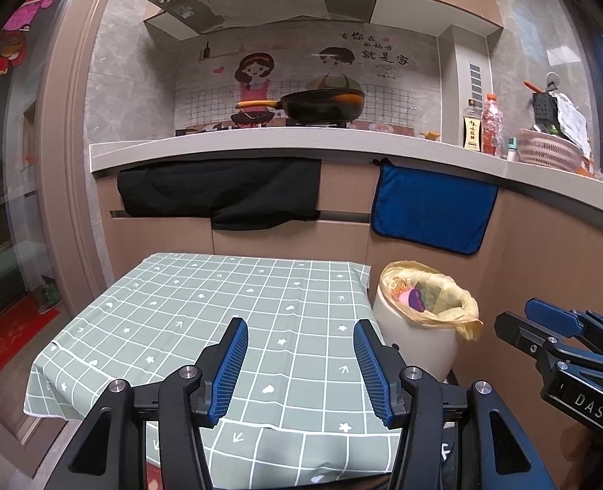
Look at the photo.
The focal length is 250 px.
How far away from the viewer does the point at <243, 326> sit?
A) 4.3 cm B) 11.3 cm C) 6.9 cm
B
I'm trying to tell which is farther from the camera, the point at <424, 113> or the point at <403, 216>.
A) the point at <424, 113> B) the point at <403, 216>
A
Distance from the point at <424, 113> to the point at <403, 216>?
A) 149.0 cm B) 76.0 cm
B
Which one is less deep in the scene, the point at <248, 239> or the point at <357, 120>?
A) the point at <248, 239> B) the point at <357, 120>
A
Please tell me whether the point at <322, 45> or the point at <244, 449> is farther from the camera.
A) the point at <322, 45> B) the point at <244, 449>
A
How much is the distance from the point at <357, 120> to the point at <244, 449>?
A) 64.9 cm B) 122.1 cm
B
